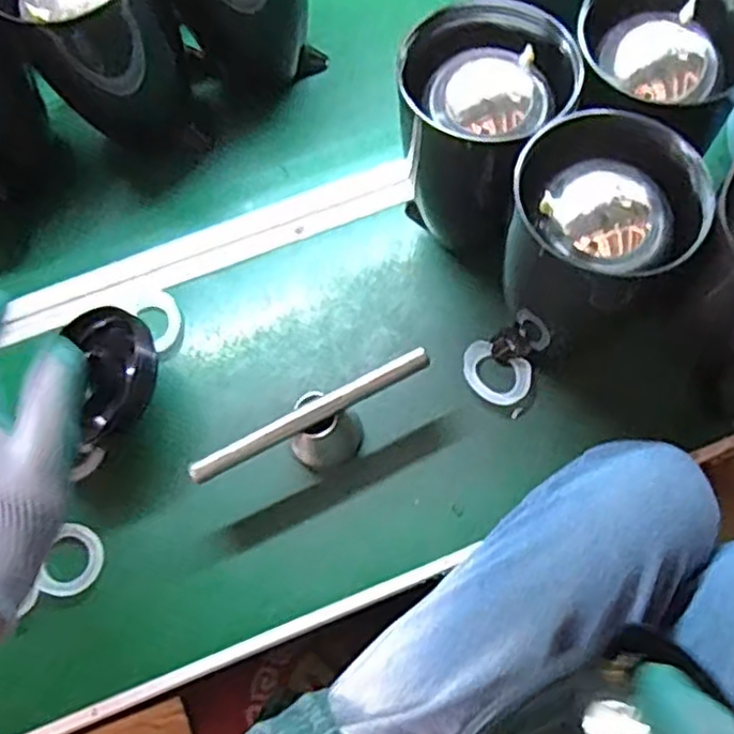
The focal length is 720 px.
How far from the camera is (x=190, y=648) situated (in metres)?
0.585

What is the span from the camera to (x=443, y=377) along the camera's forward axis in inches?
24.47

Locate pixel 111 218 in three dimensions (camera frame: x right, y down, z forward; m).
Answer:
(-0.250, -0.144, 0.746)

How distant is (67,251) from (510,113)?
448 millimetres

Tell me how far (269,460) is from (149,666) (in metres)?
0.188

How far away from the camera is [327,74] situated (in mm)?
768

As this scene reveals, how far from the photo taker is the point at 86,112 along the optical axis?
70.7 cm

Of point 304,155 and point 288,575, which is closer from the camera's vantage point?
point 288,575

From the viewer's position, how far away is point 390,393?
0.628 metres

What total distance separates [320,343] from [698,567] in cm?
36.1

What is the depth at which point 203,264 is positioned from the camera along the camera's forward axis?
699mm

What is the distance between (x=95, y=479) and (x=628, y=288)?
45.3 cm

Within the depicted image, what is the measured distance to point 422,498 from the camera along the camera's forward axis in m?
0.590

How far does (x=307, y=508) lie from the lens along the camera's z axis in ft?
1.985

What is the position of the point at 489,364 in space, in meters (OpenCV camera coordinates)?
(0.107, -0.001, 0.623)

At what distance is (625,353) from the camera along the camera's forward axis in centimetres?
59.4

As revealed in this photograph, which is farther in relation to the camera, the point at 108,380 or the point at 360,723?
the point at 108,380

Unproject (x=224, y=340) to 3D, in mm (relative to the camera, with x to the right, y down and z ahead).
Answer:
(-126, -22, 660)

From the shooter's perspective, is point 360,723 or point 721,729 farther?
point 360,723

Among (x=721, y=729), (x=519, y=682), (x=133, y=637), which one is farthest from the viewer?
(x=133, y=637)

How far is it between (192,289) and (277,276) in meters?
0.079

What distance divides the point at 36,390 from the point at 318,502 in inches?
10.01

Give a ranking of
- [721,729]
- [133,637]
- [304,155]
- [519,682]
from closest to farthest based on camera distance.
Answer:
[721,729]
[519,682]
[133,637]
[304,155]
